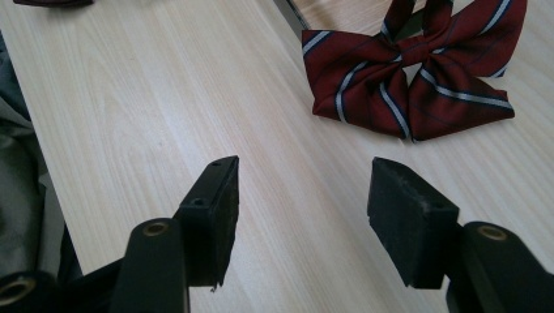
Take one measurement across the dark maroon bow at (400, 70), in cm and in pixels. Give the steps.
Physical size ≈ 12.6 cm
Opposite edges: (306, 70), (503, 70)
Apparent size = 503 - 306 = 197 px
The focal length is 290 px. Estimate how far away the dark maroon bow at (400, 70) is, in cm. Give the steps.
Depth = focal length × physical size / apparent size = 290 × 12.6 / 197 = 18.5 cm
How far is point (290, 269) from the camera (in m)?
0.195
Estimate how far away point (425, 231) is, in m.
0.070
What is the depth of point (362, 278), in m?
0.188
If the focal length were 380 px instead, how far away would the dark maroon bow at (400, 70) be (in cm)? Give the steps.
Depth = focal length × physical size / apparent size = 380 × 12.6 / 197 = 24.3 cm
